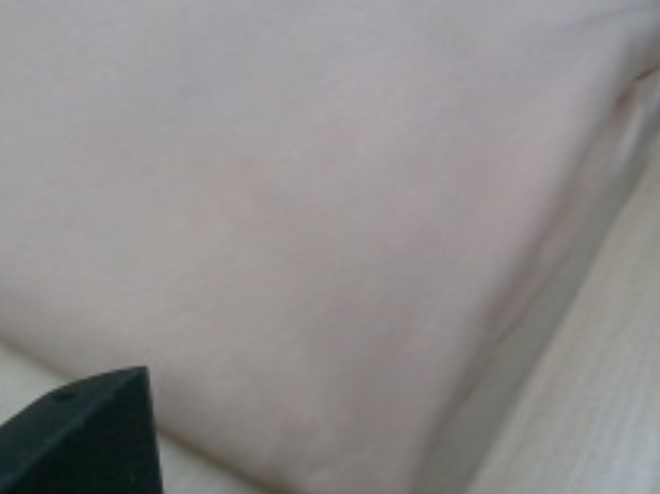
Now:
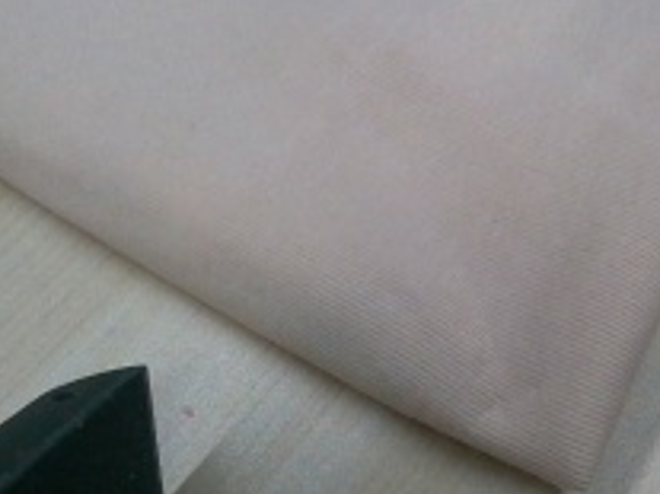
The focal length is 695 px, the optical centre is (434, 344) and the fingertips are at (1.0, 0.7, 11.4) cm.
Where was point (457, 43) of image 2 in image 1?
[307, 152]
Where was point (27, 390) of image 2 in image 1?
out of view
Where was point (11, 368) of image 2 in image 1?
out of view
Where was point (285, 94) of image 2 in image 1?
[154, 195]
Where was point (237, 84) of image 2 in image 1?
[111, 186]
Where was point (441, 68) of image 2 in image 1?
[292, 175]
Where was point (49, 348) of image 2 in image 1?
out of view
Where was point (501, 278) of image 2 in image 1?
[332, 359]
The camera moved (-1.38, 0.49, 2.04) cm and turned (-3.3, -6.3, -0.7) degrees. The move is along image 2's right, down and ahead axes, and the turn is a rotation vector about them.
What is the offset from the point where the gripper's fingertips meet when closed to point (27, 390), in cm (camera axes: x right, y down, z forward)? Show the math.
In image 1: out of view, so can't triangulate
Depth ≈ 10.6 cm
Right of the camera = (x - centre x) * depth / focal length = (27 - 434) * 10.6 / 695 = -6.2 cm
Down from the camera = (y - centre y) * depth / focal length = (390 - 344) * 10.6 / 695 = 0.7 cm
Offset = (right, down, depth) - fingertips = (-6.2, 0.7, 10.6) - (1.0, 0.7, 11.4) = (-7.2, 0.0, -0.8) cm
Would the fingertips close on that exact spot? no
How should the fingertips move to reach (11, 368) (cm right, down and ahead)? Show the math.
In image 1: out of view, so can't triangulate
Depth ≈ 10.7 cm
Right of the camera = (x - centre x) * depth / focal length = (11 - 434) * 10.7 / 695 = -6.5 cm
Down from the camera = (y - centre y) * depth / focal length = (368 - 344) * 10.7 / 695 = 0.4 cm
Offset = (right, down, depth) - fingertips = (-6.5, 0.4, 10.7) - (1.0, 0.7, 11.4) = (-7.5, -0.3, -0.7) cm
Would the fingertips close on that exact spot? no
